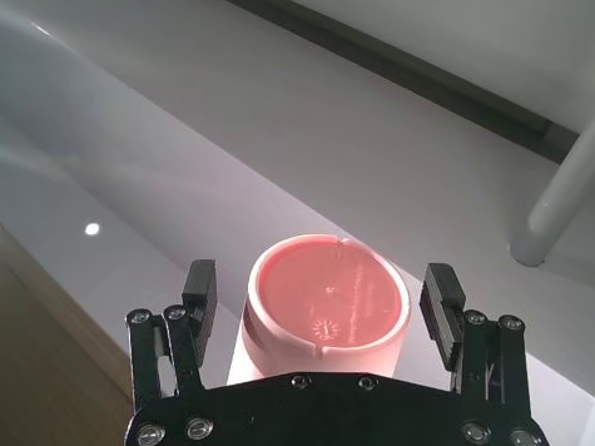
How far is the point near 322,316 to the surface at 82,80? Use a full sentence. The real-world distance between the point near 322,316 and the surface at 82,80 is approximately 101.3 cm.
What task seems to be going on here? Picking up or placing a pink-topped cylindrical object
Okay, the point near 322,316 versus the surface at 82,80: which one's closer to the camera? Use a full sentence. Out of the point near 322,316 and the surface at 82,80, closest to the camera is the point near 322,316.
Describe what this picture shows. A black two-fingered gripper is open around a pink-topped cylindrical object, with pale grey and white surfaces behind it and a light-coloured post at the right.
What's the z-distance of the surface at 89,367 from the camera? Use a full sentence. The surface at 89,367 sits 123.2 cm from the camera.
